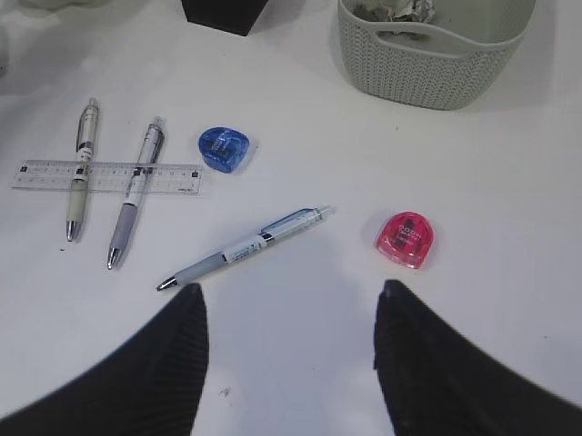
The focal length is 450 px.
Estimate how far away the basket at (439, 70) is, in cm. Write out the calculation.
Real size: about 13.3 cm
Opposite edges: (343, 54), (511, 54)
Apparent size = 511 - 343 = 168 px
Depth = focal length * real size / apparent size = 450 * 13.3 / 168 = 35.6 cm
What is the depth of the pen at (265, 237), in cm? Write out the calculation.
Real size: about 14.9 cm
Opposite edges: (158, 291), (328, 206)
Apparent size = sqrt((328 - 158)^2 + (291 - 206)^2) = 190 px
Depth = focal length * real size / apparent size = 450 * 14.9 / 190 = 35.3 cm
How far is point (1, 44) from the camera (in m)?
0.485
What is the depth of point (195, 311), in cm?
10.4
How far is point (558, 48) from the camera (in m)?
0.442
